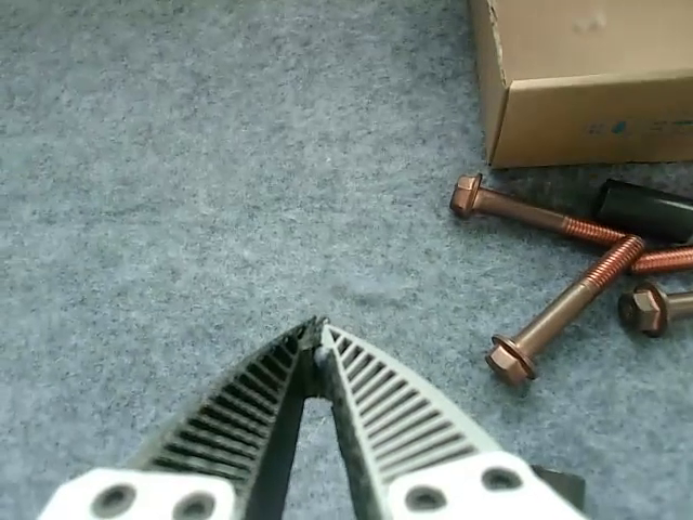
Query: How far does the spot at (681, 246) sit from the spot at (61, 392), in centimetres?
Result: about 26.0 cm
Query: Distance between the spot at (509, 81) and the spot at (29, 127) please
Answer in centimetres.
Result: about 25.5 cm
Query: How far does the spot at (61, 392) lie from the point of view of this shot, in centimetres?
Result: about 20.9 cm
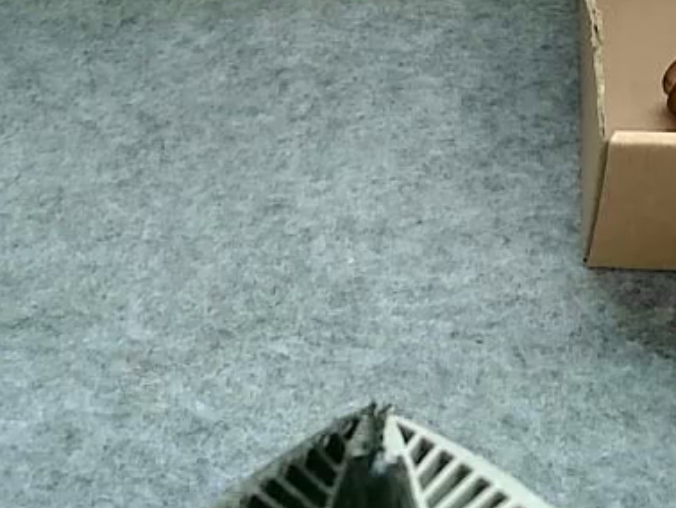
Query: How far does the spot at (399, 362) sit from the spot at (623, 433), in centimetres?
Result: about 6.1 cm
Query: Distance between the spot at (101, 43) and the spot at (399, 147) please
Answer in centimetres.
Result: about 12.8 cm
Query: How far does the spot at (165, 392) lie from the point of view of this shot, in centimetres?
Result: about 22.3 cm
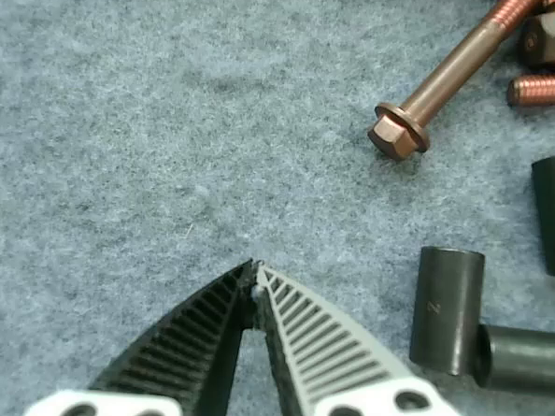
Query: How far does the spot at (415, 280) sit from the spot at (207, 221), in centimetres?
Result: about 7.1 cm
Query: Distance between the spot at (173, 374) and the spot at (337, 279) please
Answer in centimetres.
Result: about 6.7 cm
Query: How far does the spot at (491, 239) lie from the point of view of this shot, in centimetres?
Result: about 13.2 cm
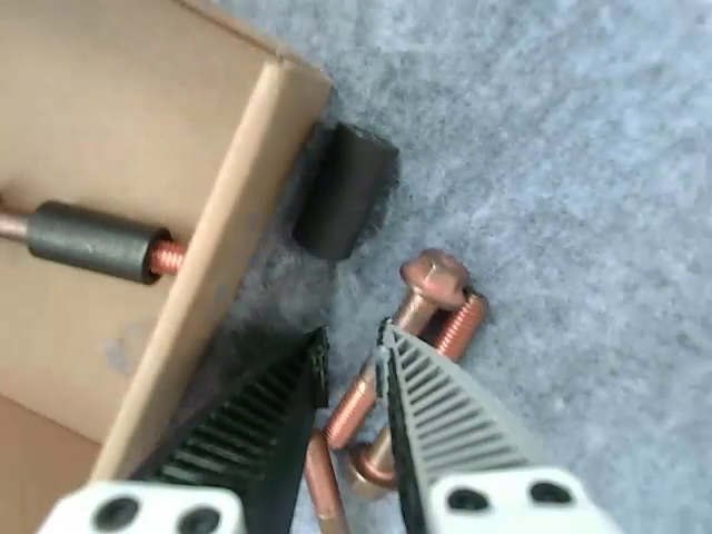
Query: How far does the spot at (258, 375) sit from the spot at (580, 381), in centimetres?
Result: about 10.2 cm
Query: Distance between the spot at (450, 76) and the spot at (445, 184) please
Answer in centimetres.
Result: about 2.8 cm
Query: How far does the spot at (580, 381) lie from the point of view of this shot, in centimetres?
Result: about 15.6 cm
